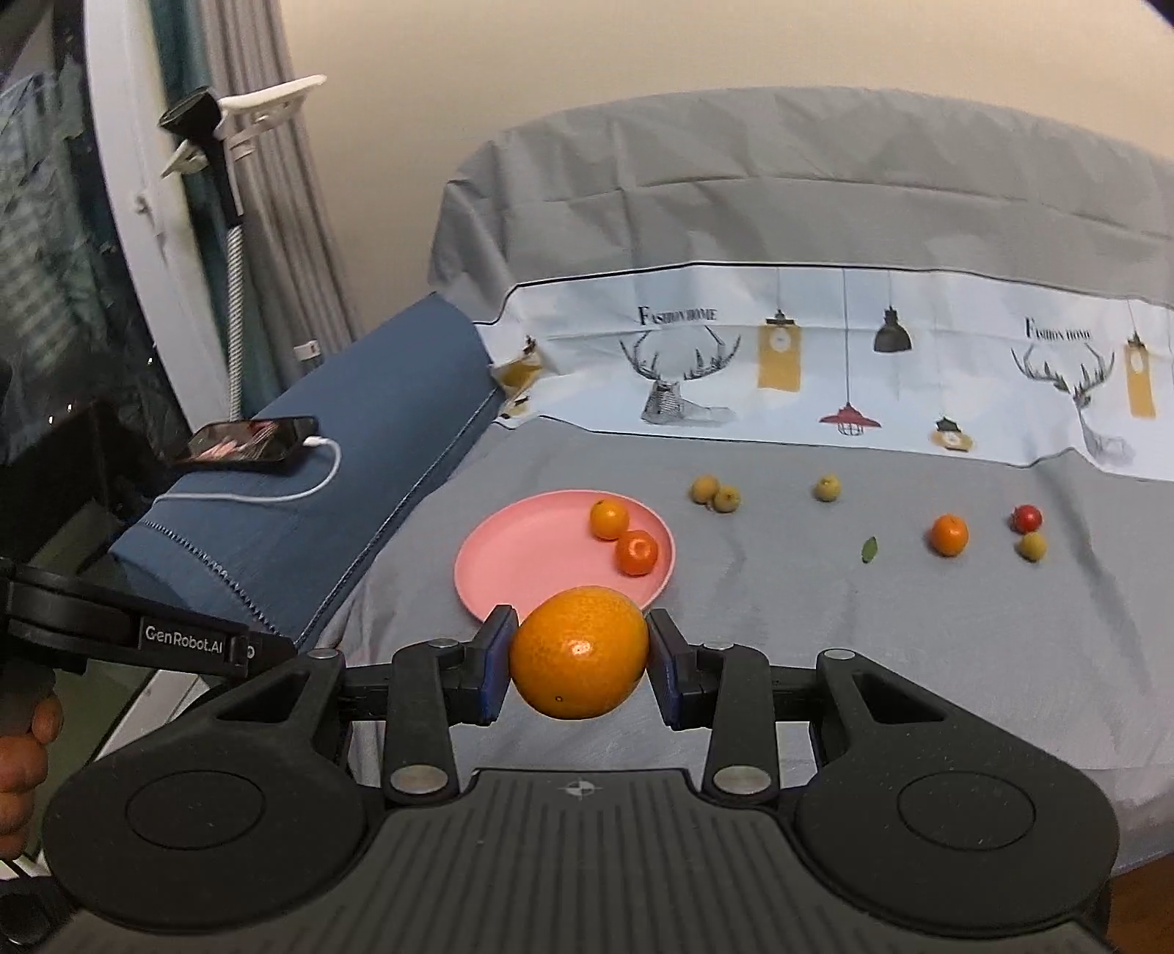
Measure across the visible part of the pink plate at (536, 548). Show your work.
True size ≈ 20.2 cm
Opposite edges: (456, 561), (674, 544)
Size in the image = √((674 − 456)² + (561 − 544)²) = 219 px
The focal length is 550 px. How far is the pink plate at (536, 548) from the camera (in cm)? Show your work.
Depth = focal length × true size ÷ size in the image = 550 × 20.2 ÷ 219 = 50.7 cm
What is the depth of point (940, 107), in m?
0.527
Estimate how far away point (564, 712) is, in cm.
11.5
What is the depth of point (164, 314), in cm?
90.1
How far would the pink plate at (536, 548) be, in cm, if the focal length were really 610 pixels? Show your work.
Depth = focal length × true size ÷ size in the image = 610 × 20.2 ÷ 219 = 56.3 cm
